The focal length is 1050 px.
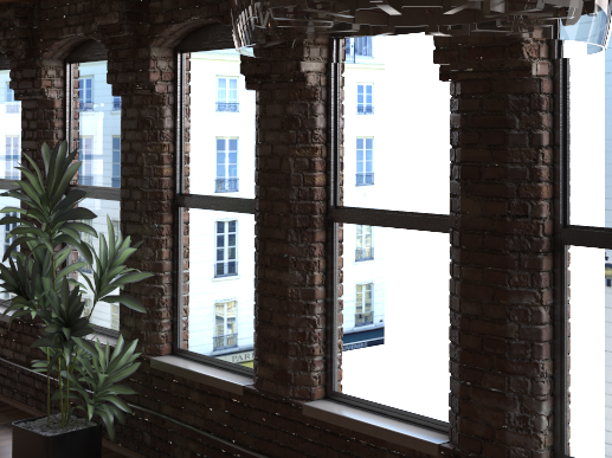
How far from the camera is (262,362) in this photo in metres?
6.02

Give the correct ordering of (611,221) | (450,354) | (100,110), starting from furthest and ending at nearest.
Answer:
(100,110)
(450,354)
(611,221)

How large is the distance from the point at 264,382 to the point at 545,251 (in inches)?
79.2

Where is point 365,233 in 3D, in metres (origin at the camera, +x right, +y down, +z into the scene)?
(0.31, 0.02, 5.60)

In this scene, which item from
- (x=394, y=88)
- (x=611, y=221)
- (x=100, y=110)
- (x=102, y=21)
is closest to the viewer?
(x=611, y=221)

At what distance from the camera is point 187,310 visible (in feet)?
22.4

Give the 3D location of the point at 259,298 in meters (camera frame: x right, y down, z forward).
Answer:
(-0.26, 0.39, 6.01)

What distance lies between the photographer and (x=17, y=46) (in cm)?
775

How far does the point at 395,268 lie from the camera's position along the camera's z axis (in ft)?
17.9

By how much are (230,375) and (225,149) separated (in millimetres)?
1369

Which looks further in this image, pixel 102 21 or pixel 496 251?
pixel 102 21

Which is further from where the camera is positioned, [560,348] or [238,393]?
[238,393]

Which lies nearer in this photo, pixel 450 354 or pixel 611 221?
pixel 611 221

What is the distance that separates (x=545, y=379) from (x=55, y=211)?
311cm

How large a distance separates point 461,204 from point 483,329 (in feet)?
1.88

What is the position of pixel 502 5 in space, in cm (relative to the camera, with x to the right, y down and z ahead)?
(35, -40, 184)

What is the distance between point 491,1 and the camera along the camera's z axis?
6.01 feet

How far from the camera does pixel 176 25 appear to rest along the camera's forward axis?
646 cm

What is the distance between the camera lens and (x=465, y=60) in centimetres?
257

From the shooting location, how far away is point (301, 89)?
5.71 metres

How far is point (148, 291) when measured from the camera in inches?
272

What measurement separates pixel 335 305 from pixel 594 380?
5.28 ft

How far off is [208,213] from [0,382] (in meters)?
2.95
